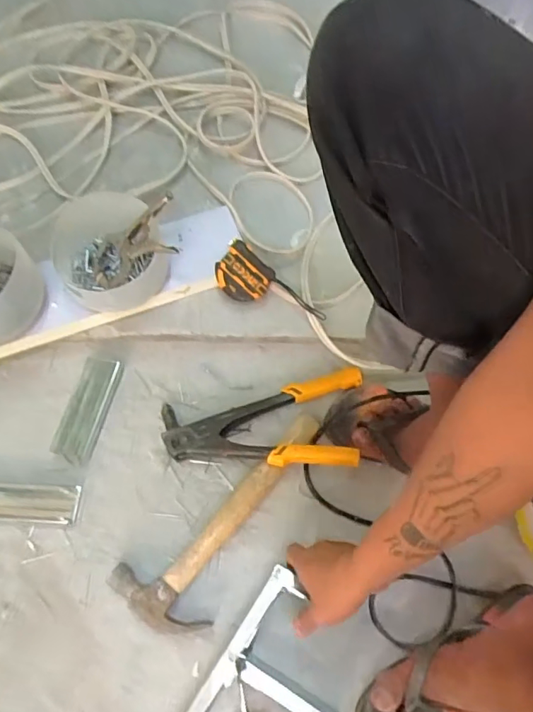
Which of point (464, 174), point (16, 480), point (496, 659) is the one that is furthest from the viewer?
point (16, 480)

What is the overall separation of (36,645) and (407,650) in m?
0.423

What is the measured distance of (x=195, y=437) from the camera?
2.155 ft

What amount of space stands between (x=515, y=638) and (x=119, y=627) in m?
0.417

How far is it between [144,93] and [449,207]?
2.321 feet

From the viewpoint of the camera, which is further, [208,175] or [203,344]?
[208,175]

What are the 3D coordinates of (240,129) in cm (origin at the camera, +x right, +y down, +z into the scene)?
(-4.3, -38.0, 85.6)

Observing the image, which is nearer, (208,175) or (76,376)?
(76,376)

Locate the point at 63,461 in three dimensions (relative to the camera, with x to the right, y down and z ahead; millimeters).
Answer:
(-266, 138, 668)

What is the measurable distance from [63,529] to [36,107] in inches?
26.22

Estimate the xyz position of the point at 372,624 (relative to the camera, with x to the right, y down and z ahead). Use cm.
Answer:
(12.3, 31.3, 59.5)

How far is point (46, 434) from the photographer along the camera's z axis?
0.685 m

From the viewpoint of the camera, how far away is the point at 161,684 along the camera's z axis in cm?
56.1

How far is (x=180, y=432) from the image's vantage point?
0.663 meters

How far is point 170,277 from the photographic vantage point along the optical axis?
71.9cm

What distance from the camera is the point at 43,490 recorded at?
652 mm

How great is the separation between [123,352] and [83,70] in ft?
1.587

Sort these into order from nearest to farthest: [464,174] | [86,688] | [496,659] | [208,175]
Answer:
[464,174] → [496,659] → [86,688] → [208,175]

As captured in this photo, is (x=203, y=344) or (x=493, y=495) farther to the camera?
(x=203, y=344)

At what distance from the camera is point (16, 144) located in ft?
2.623

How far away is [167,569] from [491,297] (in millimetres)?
472

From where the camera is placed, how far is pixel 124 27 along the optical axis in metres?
0.884

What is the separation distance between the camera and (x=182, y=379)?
713 mm
